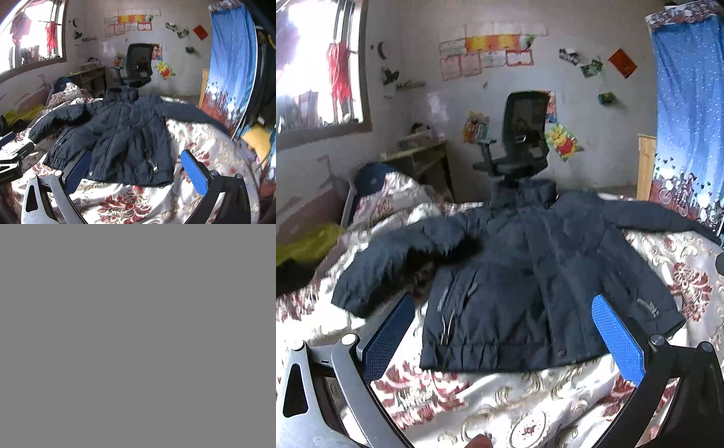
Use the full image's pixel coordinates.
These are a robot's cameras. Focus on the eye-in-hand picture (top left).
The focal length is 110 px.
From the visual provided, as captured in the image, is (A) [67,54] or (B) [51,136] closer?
(B) [51,136]

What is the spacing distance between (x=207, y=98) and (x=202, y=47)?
5.140 ft

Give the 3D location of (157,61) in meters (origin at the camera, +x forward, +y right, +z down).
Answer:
(1.881, 0.425, -1.177)

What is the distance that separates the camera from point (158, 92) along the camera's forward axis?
2.21m

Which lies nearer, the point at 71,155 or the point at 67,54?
the point at 71,155

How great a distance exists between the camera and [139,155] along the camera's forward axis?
0.36 meters

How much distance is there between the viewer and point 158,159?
1.170 feet

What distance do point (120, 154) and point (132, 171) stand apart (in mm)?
73

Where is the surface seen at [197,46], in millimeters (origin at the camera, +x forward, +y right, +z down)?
(1588, 1315, -1596)

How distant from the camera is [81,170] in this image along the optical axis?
0.08 m

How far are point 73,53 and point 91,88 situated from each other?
923 millimetres

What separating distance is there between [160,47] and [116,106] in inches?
71.82

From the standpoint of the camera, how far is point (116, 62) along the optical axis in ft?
6.24

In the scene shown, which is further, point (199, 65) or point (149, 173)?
point (199, 65)

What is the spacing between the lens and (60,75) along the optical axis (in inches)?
42.46

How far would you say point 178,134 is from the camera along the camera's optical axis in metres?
0.48

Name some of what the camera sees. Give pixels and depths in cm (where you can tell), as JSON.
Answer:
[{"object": "blue curtain", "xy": [231, 57]}, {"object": "yellow bear poster", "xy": [164, 69], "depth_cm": 195.1}]

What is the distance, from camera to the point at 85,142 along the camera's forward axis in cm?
36.6
